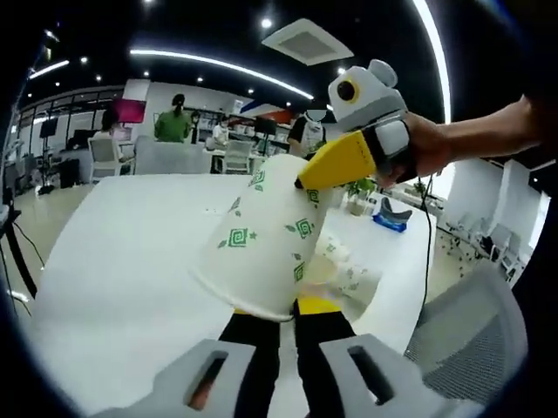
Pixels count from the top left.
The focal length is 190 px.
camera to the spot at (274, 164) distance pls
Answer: 10.7 centimeters.
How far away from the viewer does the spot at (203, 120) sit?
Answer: 451.5 centimeters.
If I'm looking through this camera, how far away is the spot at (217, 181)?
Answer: 95.2 centimeters.
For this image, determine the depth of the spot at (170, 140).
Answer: 187.5 centimeters.
